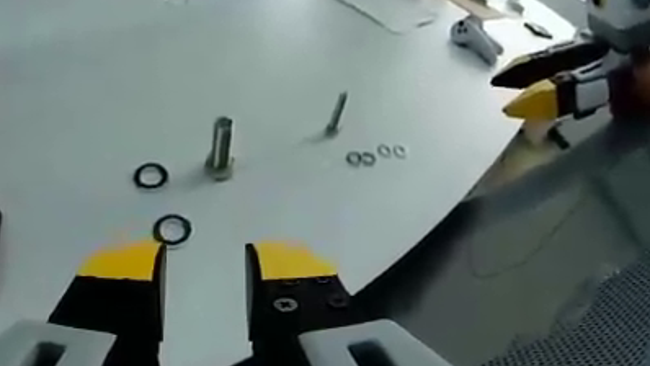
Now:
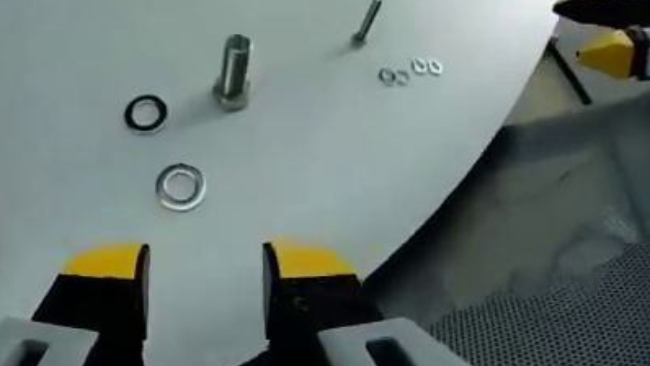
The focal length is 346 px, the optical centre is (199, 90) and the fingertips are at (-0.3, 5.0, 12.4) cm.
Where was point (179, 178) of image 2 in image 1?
[172, 225]
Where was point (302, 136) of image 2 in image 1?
[276, 201]
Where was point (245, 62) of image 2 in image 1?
[229, 138]
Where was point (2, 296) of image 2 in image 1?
[11, 302]
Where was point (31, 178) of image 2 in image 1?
[51, 213]
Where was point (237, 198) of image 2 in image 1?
[220, 244]
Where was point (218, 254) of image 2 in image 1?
[199, 283]
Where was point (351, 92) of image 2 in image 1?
[322, 171]
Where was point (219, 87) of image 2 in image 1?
[210, 161]
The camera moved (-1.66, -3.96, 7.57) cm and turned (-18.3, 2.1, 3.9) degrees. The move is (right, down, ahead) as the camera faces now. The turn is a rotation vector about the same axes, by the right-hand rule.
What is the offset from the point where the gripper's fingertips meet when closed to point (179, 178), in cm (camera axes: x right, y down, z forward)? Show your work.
In image 1: (172, 225)
Lens distortion: too large to triangulate
Estimated depth ≈ 25.4 cm
Right of the camera = (x - centre x) · depth / focal length = (179 - 199) · 25.4 / 346 = -1.5 cm
Down from the camera = (y - centre y) · depth / focal length = (178 - 90) · 25.4 / 346 = 6.5 cm
From the fingertips = (right, down, depth) - fingertips = (-1.5, 6.5, 25.4) - (-0.3, 5.0, 12.4) = (-1.2, 1.5, 13.0) cm
Is that point where the fingertips would close? no
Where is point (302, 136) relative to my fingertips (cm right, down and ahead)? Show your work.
In image 1: (276, 201)
Lens distortion: too large to triangulate
Estimated depth ≈ 27.4 cm
Right of the camera ≈ 8.5 cm
Down from the camera ≈ 3.8 cm
From the fingertips = (right, down, depth) - fingertips = (8.5, 3.8, 27.4) - (-0.3, 5.0, 12.4) = (8.8, -1.2, 15.0) cm
Is that point where the fingertips would close? no
